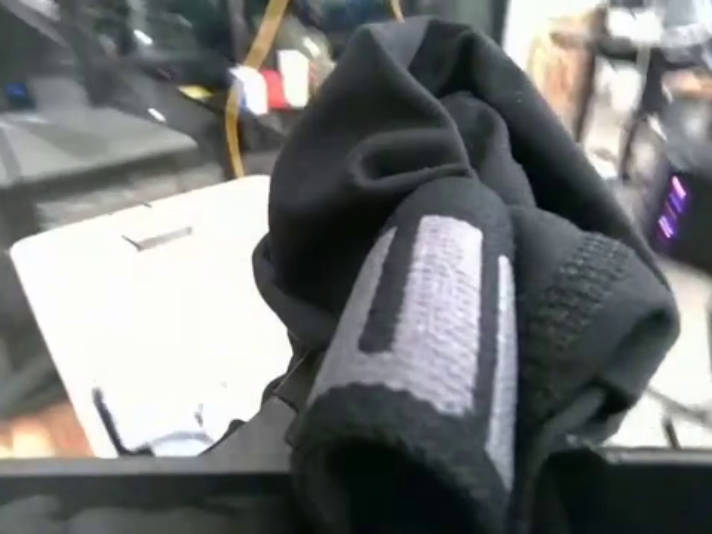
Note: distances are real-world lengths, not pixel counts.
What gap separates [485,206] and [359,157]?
0.029 m

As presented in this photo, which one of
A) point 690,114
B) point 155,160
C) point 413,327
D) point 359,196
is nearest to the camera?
point 413,327

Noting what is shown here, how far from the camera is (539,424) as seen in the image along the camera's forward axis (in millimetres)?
68

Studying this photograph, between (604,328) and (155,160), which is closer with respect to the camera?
(604,328)

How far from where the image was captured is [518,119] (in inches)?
4.31

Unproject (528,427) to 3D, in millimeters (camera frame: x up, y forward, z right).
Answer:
(-21, 65, 23)

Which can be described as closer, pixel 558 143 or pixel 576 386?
pixel 576 386

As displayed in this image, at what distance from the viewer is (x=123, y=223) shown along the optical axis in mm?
530

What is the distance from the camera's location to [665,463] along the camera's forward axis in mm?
37

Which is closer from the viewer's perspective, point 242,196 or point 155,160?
point 242,196

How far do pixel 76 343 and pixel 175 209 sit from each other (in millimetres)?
185

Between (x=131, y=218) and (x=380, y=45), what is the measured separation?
50.0cm

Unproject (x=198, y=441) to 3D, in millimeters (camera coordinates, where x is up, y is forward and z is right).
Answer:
(-140, 382, -128)

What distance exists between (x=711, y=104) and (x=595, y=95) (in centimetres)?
85.2

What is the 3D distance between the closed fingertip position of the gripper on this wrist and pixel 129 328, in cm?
52.4

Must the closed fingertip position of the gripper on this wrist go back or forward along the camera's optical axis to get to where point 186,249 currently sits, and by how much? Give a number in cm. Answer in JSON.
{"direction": "forward", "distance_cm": 47.4}

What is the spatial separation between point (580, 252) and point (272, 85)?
2.544 metres

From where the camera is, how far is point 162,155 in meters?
1.049

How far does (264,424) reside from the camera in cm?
6.4

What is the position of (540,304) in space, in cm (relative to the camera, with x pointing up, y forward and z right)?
(-0.6, 7.7, 2.9)

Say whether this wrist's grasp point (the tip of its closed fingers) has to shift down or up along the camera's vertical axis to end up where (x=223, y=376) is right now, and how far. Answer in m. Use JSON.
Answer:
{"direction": "down", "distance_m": 0.067}

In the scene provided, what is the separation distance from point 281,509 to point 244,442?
2.6cm

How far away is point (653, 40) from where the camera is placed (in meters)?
3.334

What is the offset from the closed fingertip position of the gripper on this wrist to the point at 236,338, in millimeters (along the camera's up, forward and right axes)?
(-40, 286, -104)

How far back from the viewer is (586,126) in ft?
12.544

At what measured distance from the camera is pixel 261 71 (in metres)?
2.376

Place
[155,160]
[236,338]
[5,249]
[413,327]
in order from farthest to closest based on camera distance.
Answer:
[155,160], [5,249], [236,338], [413,327]
